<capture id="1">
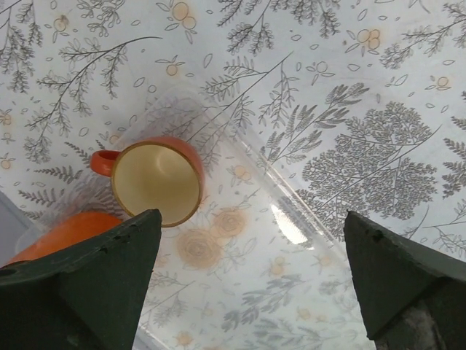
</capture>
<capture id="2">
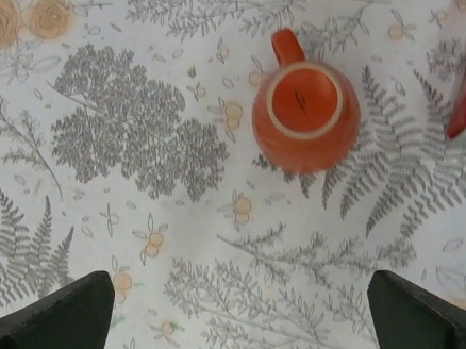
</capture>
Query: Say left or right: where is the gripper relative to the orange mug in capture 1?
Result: Right
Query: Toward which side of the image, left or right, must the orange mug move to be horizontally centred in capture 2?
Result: Left
